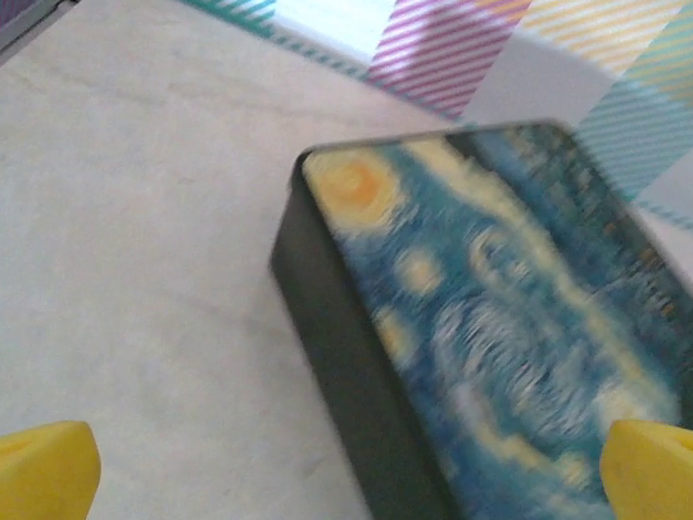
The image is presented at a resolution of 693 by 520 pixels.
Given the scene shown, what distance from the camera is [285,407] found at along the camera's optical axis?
0.25 metres

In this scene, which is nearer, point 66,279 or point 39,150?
point 66,279

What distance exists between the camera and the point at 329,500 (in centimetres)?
23.3

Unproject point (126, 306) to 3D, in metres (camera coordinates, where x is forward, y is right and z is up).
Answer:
(0.252, -0.110, -0.023)

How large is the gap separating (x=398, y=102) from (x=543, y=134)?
0.15 meters

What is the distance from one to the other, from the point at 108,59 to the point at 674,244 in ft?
1.49

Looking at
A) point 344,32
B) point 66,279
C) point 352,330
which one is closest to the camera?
point 352,330

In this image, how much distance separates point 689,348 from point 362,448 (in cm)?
15.7

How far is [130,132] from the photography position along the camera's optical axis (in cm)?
30.8

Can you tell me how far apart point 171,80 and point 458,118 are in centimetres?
23.2

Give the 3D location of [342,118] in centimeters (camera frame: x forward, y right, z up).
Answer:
(37.1, -0.3, 10.4)

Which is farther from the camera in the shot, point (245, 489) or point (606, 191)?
point (606, 191)

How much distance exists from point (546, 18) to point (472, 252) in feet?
0.75

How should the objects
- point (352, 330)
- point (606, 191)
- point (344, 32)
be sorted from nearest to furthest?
point (352, 330) → point (606, 191) → point (344, 32)

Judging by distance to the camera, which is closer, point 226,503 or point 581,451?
point 581,451

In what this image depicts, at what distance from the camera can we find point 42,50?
0.32 metres

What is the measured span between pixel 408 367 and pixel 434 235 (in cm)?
6.3

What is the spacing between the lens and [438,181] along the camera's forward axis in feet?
0.78

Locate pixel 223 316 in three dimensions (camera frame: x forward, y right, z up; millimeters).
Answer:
(264, -64, -30)

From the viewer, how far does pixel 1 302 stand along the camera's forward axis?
0.770 ft

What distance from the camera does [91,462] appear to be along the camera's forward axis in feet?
0.30

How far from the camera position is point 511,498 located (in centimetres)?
17.0

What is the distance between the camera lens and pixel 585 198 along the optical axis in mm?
265
